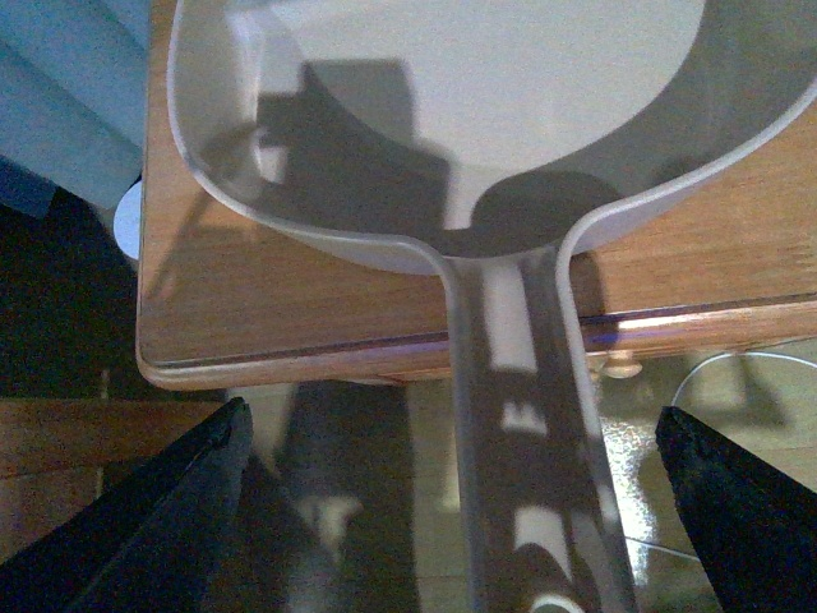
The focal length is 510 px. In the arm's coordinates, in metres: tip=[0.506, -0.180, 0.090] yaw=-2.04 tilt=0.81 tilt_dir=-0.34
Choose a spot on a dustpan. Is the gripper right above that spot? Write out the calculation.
Dustpan: pixel (511, 90)
Where the gripper would land: (454, 424)
Offset right in the image ~ 0.023 m
Offset up in the image ~ 0.136 m
Image right, in the arm's axes = (cos(yaw), sin(yaw)) = (cos(-2.04), sin(-2.04)) = (-0.452, -0.892)
Image up, in the arm's axes = (-sin(yaw), cos(yaw)) = (0.892, -0.452)
Move = offset right * image right + offset up * image up = 0.023 * (-0.452, -0.892) + 0.136 * (0.892, -0.452) = (0.111, -0.082) m
Goal = tip + move = (0.506, -0.180) + (0.111, -0.082) = (0.617, -0.262) m
Length of the move = sqrt(0.111**2 + (-0.082)**2) = 0.138 m
Lined up (within 0.02 m)? 0.138 >= 0.02, so no
